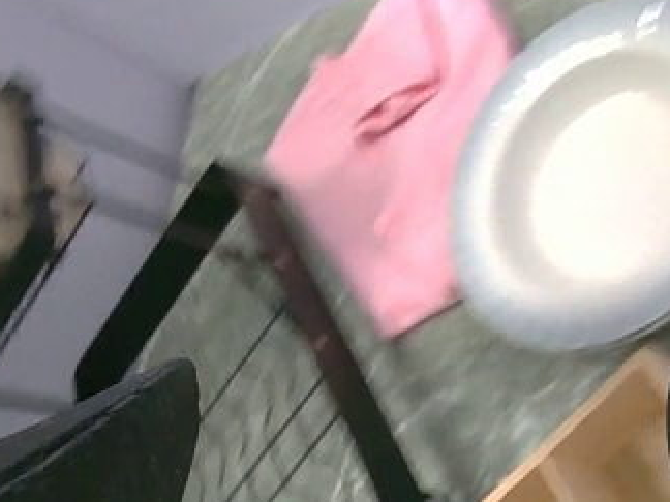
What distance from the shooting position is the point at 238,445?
67.3 centimetres

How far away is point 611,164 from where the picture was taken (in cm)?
46.2

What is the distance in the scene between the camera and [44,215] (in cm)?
51.5

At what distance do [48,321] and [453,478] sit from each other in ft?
1.79

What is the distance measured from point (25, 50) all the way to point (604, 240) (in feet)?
2.36

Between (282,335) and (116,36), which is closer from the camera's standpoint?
(282,335)

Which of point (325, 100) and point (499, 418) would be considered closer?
point (499, 418)

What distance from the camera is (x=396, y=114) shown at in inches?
24.92

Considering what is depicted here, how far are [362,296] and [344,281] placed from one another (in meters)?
0.03

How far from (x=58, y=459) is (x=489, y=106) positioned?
449mm

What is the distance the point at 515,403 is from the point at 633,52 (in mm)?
221

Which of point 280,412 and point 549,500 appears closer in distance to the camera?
point 549,500

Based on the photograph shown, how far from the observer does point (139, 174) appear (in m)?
1.00

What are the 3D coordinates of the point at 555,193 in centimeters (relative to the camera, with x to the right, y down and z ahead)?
(13.5, -3.6, 48.8)

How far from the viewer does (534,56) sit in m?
0.50

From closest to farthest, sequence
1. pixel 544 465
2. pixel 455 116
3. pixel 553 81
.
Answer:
1. pixel 544 465
2. pixel 553 81
3. pixel 455 116

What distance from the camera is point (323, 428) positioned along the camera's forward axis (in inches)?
23.44

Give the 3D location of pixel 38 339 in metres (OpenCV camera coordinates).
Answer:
(-0.305, 0.094, 0.895)

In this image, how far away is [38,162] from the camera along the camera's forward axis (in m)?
0.56

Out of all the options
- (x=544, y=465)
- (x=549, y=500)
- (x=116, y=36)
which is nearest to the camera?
(x=544, y=465)

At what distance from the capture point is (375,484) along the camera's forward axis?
47.4 centimetres

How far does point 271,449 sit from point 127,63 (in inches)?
22.31

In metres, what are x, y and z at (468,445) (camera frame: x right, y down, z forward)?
(0.086, 0.125, 0.512)
